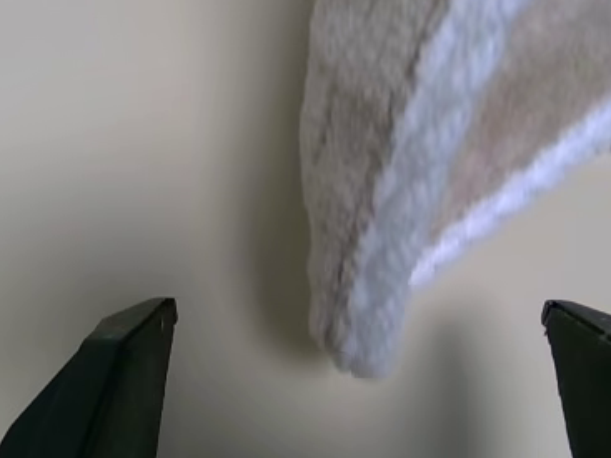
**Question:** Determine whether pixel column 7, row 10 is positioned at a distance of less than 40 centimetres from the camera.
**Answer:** Yes

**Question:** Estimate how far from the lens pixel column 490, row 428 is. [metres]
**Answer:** 0.148 metres

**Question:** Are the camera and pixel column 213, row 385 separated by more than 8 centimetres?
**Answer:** Yes

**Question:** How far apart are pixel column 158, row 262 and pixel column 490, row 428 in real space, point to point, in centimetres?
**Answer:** 8.6 centimetres

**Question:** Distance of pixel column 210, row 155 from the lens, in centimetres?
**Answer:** 16.6 centimetres

